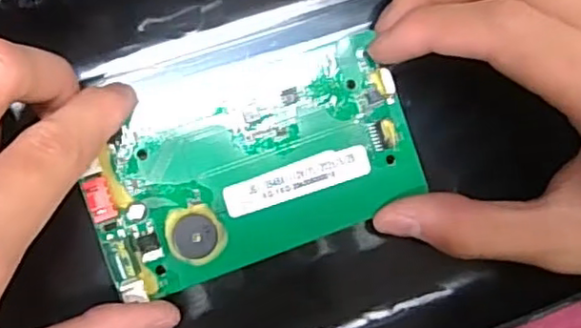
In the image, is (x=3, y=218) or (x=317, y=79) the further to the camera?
(x=317, y=79)

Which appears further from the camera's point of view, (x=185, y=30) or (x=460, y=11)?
(x=185, y=30)

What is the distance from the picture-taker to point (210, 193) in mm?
205

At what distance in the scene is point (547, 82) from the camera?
17.5cm

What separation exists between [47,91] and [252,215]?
0.074m

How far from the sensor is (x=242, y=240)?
0.681 feet

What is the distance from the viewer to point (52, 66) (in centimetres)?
17.4

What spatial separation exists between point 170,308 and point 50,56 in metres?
0.083

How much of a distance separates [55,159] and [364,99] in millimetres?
102

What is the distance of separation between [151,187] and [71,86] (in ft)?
0.130

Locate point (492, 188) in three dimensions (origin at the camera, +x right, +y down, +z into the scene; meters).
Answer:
(0.081, 0.010, 0.257)

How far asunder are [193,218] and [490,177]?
0.124 m

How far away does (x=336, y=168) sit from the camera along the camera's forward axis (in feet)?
0.698

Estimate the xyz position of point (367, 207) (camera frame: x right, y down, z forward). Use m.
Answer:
(0.026, 0.014, 0.215)

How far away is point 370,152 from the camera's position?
21.5cm

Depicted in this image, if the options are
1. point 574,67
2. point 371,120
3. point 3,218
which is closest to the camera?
point 3,218

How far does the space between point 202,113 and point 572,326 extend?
6.14 inches

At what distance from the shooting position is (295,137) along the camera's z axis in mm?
210

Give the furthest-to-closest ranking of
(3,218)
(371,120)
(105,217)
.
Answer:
(371,120) → (105,217) → (3,218)

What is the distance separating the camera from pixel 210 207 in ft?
0.673

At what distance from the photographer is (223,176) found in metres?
0.206

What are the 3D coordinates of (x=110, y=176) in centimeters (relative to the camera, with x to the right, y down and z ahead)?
(-5.6, 0.4, 19.6)

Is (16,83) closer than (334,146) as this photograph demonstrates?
Yes
